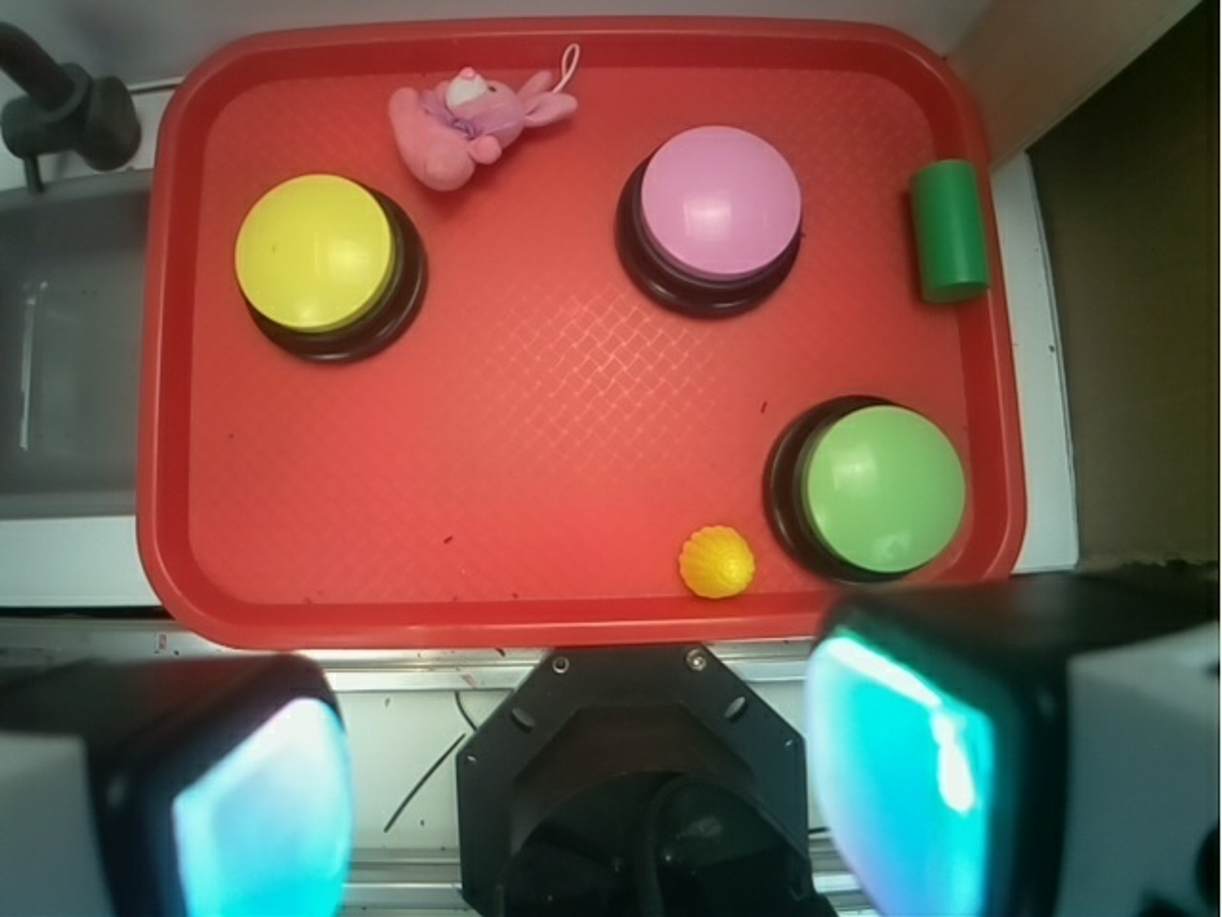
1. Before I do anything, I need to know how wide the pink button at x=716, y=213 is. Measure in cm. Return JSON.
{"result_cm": 7.2}
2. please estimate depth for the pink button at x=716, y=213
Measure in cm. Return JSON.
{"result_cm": 27.8}
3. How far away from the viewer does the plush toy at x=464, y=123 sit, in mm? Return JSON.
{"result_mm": 283}
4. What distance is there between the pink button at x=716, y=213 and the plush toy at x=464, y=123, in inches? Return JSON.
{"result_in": 4.8}
